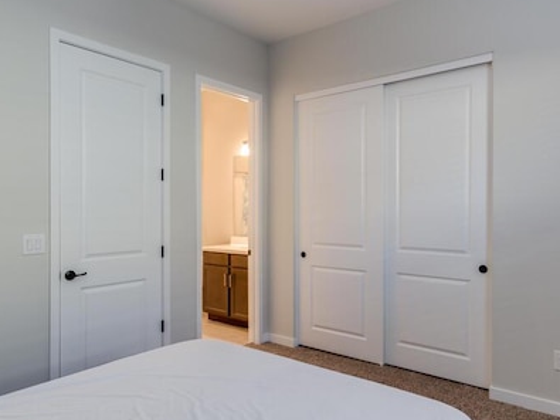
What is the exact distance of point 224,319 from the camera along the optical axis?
4.82m

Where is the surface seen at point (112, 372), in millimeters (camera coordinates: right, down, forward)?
(-655, 639, 1677)

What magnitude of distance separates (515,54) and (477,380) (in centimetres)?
220

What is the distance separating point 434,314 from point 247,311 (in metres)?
2.04

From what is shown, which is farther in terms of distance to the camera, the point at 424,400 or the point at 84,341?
the point at 84,341

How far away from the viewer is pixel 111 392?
4.83 ft

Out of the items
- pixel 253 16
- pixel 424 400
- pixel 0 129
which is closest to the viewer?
pixel 424 400

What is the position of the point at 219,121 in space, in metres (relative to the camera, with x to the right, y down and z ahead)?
(-0.78, -1.14, 5.51)

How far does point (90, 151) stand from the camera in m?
2.71

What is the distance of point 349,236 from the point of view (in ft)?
11.6

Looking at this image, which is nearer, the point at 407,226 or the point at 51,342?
the point at 51,342

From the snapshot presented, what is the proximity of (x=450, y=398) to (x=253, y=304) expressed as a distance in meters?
1.86

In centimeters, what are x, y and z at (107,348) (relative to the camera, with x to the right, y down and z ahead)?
(-112, 90, 278)

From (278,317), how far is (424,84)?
2372mm

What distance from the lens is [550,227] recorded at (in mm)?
2544

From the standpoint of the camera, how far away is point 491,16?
2794 millimetres

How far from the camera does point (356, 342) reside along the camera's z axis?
3500 mm

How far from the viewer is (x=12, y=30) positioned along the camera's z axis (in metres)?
2.37

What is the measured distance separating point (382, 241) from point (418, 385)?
1.07 m

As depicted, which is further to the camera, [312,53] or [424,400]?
[312,53]

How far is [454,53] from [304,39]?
1383mm

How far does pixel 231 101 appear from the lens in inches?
215

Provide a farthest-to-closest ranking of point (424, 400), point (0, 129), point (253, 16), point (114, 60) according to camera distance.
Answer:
point (253, 16), point (114, 60), point (0, 129), point (424, 400)
